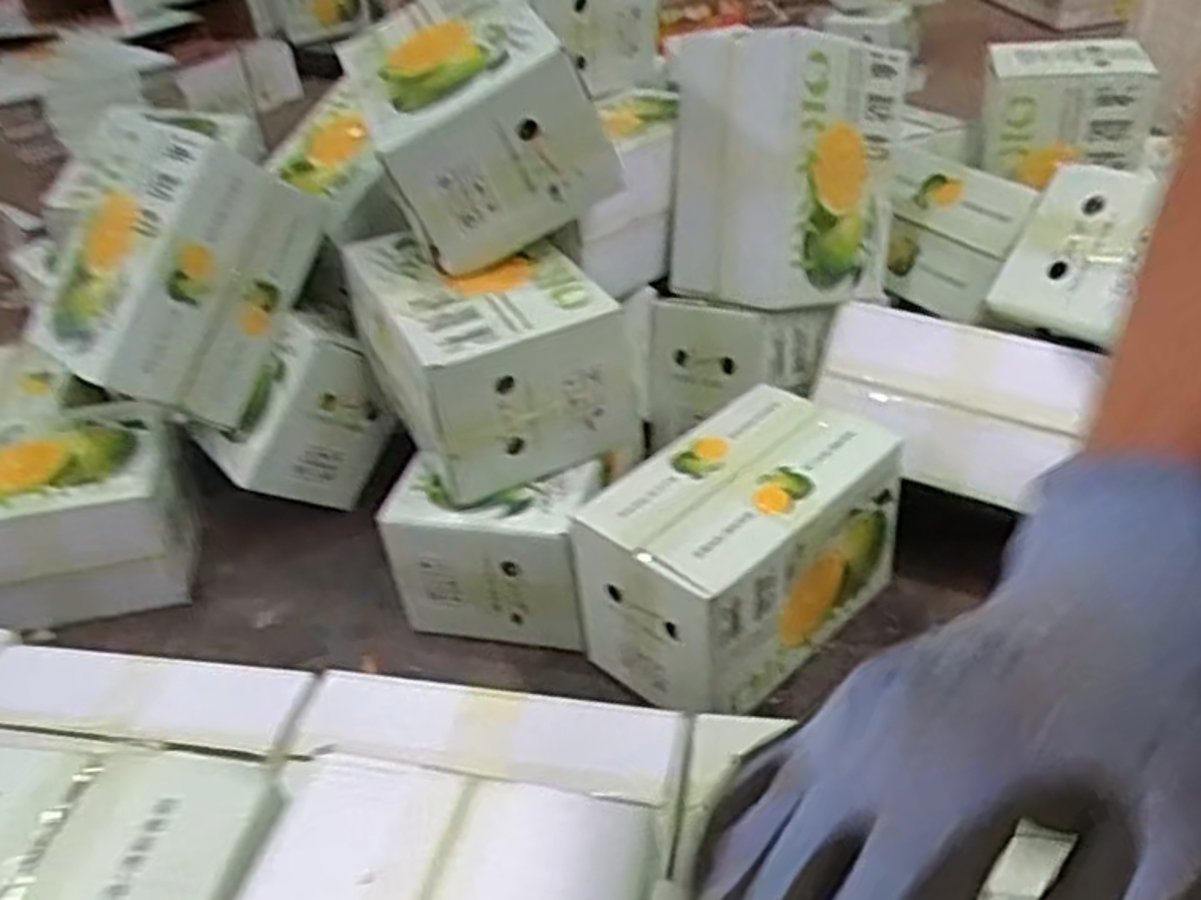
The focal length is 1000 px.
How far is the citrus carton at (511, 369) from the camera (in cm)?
98.1
